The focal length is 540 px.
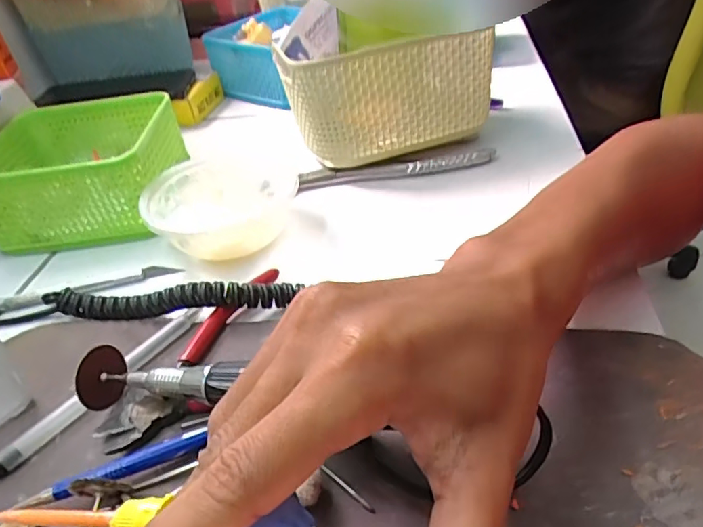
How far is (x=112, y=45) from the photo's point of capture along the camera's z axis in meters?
0.657

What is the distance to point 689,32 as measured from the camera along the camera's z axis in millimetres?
875

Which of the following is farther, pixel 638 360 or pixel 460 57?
pixel 460 57

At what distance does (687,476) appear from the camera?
8.11 inches

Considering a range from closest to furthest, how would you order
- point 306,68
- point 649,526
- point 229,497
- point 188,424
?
point 229,497
point 649,526
point 188,424
point 306,68

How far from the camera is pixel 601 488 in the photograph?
0.680 ft

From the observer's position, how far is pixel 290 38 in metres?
0.420

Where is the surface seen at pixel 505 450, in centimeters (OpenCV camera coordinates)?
(4.5, 5.4, 15.2)

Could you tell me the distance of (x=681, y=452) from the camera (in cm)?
21.5

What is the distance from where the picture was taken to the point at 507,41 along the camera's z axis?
665 millimetres

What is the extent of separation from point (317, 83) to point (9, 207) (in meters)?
0.228

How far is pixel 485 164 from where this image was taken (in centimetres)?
43.2

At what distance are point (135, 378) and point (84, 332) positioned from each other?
0.264 feet

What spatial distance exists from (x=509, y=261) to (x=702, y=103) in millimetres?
1041

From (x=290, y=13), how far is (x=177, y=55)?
0.141 meters

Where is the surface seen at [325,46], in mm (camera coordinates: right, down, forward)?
(-20, -172, 438)

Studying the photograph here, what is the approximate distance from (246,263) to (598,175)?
225 mm

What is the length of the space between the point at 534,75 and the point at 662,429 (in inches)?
19.89

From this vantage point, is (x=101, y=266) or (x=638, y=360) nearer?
(x=638, y=360)

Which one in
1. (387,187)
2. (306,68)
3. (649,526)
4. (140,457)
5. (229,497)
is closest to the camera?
(229,497)

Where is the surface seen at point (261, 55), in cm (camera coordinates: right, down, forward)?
(-8.5, -19.7, 52.8)

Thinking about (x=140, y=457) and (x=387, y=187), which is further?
(x=387, y=187)

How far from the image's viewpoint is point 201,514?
0.416 ft
